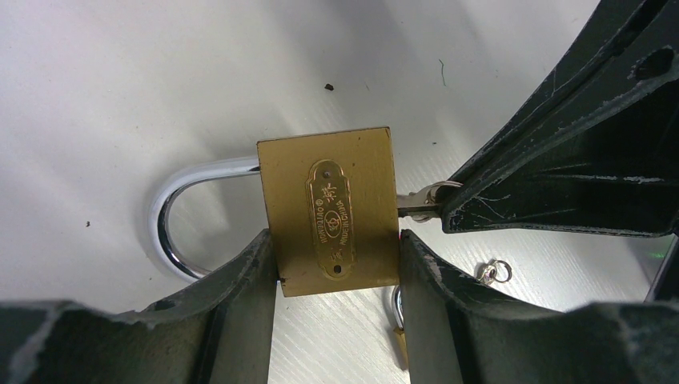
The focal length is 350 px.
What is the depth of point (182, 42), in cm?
15.0
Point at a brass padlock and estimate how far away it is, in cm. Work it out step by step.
Location: (328, 183)
Endpoints: (322, 133), (340, 289)
Apparent size = sqrt((340 - 322)^2 + (289 - 133)^2) = 157 px
Real size ≈ 6.3 cm
Distance = focal length * real size / apparent size = 350 * 6.3 / 157 = 14.0 cm
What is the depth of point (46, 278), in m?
0.127
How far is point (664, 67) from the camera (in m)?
0.094
